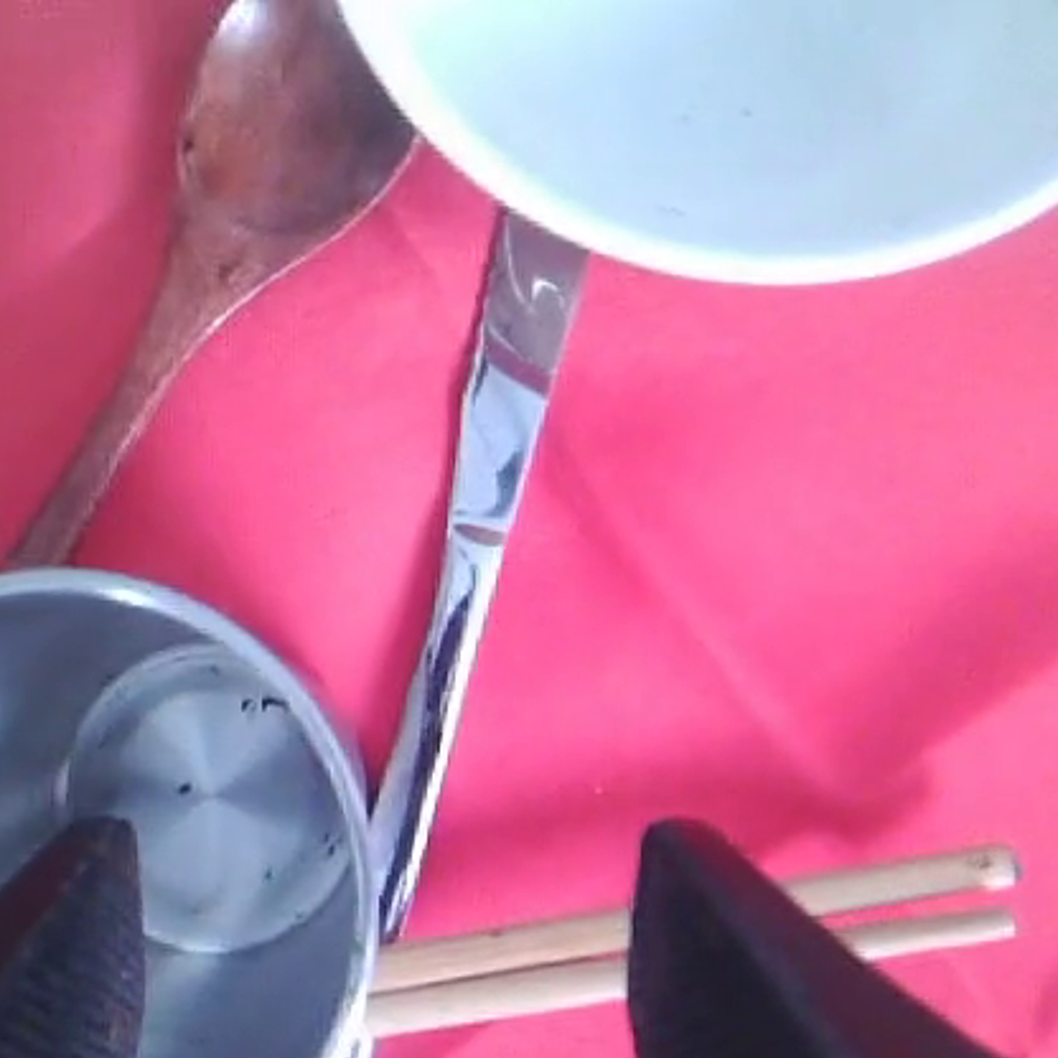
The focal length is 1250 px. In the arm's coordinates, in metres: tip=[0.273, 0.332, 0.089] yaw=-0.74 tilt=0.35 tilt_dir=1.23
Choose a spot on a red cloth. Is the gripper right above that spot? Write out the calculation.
Red cloth: at (853, 591)
Where the gripper would land: (461, 735)
Gap right in the picture ≈ 0.066 m
Gap up in the picture ≈ 0.027 m
Picture right, in the arm's axes = (cos(yaw), sin(yaw)) = (cos(-0.74), sin(-0.74)) = (0.738, -0.674)
Picture up, in the arm's axes = (-sin(yaw), cos(yaw)) = (0.674, 0.738)
Move = gap right × picture right + gap up × picture up = 0.066 × (0.738, -0.674) + 0.027 × (0.674, 0.738) = (0.067, -0.025) m
Goal = tip + move = (0.273, 0.332) + (0.067, -0.025) = (0.340, 0.307) m
Length of the move = √(0.067² + (-0.025)²) = 0.072 m
Lined up (within 0.02 m)? 0.072 ≥ 0.02, so no
